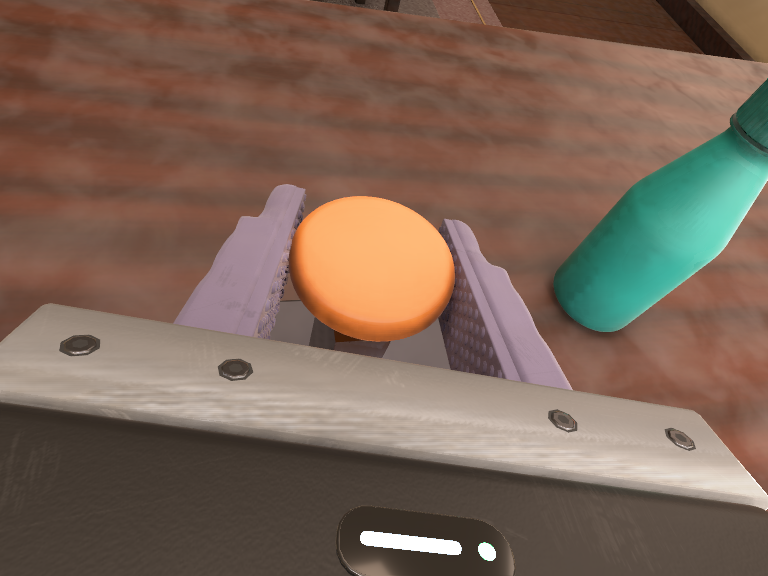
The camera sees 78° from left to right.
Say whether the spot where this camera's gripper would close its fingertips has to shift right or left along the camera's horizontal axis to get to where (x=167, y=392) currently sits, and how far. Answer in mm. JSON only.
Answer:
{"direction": "left", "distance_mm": 22}

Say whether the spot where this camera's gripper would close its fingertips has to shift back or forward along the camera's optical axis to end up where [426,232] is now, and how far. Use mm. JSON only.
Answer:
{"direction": "back", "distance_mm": 31}

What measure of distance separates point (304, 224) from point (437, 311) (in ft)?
0.158

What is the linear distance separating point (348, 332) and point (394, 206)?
0.048 m

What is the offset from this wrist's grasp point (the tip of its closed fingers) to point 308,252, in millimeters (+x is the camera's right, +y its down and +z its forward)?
(-16, 11, -45)

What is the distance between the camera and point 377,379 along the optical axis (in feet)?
0.239

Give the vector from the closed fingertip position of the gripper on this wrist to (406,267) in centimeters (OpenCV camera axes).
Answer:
(1.2, 1.5, -4.0)

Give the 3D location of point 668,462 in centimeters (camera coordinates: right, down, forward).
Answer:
(4.3, 2.6, 7.2)

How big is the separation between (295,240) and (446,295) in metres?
0.048

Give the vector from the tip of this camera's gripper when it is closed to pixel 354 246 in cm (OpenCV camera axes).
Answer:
(-0.3, 0.9, -4.0)

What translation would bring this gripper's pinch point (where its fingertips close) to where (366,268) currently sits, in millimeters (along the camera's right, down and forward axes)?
(1, 16, -44)

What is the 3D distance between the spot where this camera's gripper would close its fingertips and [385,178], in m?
0.190

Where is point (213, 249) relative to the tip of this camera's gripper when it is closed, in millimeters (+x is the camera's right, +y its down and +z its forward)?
(-100, -2, 110)

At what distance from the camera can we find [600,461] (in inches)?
2.70

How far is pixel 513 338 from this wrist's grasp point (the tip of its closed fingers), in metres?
0.087

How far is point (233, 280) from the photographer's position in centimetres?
10.8

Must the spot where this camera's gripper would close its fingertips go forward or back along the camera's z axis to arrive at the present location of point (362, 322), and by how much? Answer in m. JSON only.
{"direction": "back", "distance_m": 0.054}

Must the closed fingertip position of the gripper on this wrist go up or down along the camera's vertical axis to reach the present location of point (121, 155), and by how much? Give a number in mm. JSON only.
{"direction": "up", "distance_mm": 67}

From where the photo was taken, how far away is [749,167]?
0.225m

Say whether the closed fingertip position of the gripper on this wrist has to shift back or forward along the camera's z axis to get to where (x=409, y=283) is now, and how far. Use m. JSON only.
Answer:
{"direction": "back", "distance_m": 0.043}
